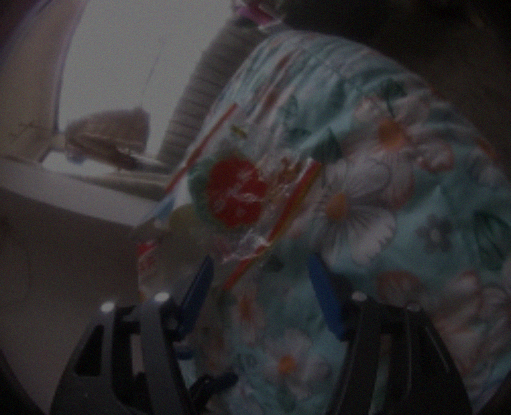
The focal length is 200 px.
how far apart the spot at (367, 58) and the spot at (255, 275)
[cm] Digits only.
22.9
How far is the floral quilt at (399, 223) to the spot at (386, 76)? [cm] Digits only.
11.3
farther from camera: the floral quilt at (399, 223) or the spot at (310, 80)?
spot at (310, 80)
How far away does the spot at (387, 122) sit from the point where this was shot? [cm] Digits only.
9.4
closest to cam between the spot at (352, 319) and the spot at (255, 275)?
spot at (352, 319)
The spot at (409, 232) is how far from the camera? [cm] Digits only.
7.9
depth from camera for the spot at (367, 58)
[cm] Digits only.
11.6
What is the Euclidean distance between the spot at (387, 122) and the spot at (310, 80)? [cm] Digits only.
9.3
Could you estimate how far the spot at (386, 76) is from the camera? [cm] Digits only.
10.0
